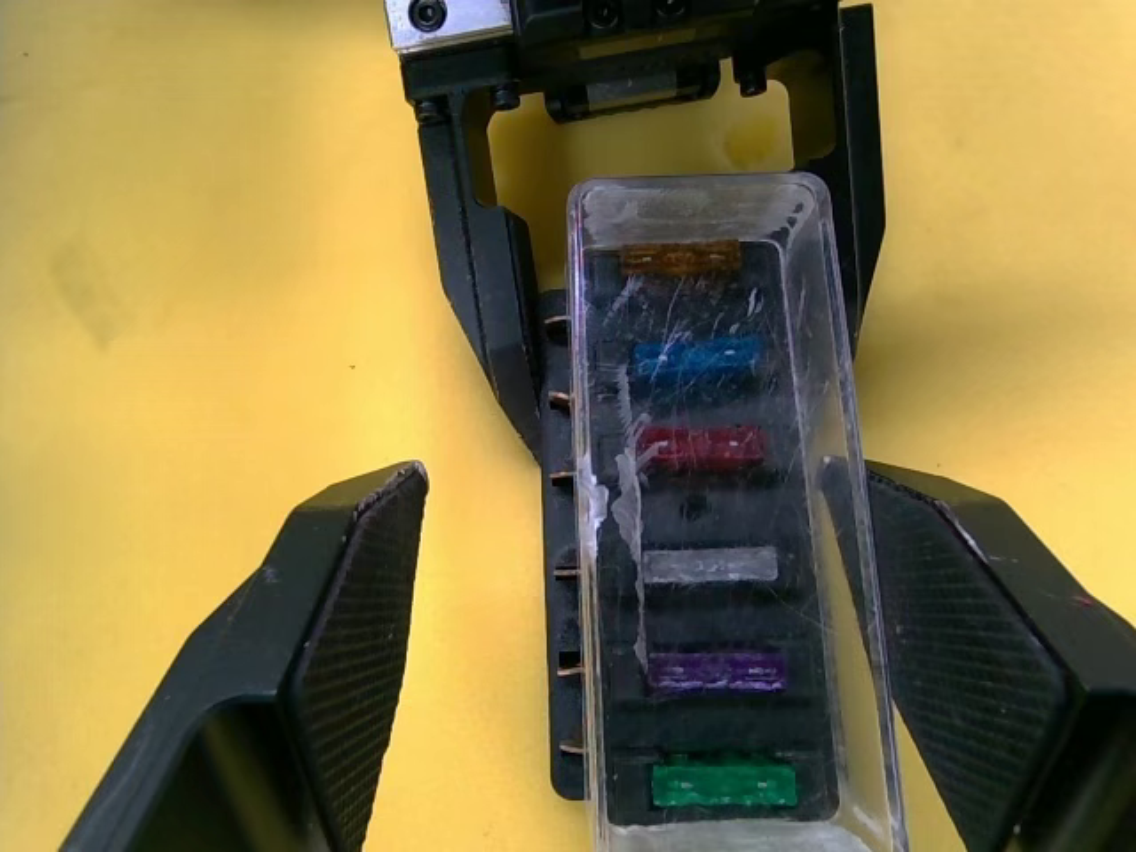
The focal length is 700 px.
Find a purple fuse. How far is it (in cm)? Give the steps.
Location: (742, 670)
Endpoints: (648, 672), (785, 672)
Span in the image = 785 - 648 = 137 px
Physical span ~ 2.1 cm
Distance = focal length * physical span / span in the image = 700 * 2.1 / 137 = 10.7 cm
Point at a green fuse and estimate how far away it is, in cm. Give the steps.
Location: (684, 781)
Endpoints: (652, 781), (794, 781)
Span in the image = 794 - 652 = 142 px
Physical span ~ 2.1 cm
Distance = focal length * physical span / span in the image = 700 * 2.1 / 142 = 10.4 cm
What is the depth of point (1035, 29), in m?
0.15
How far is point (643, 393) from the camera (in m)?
0.12
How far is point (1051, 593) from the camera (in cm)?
6.6
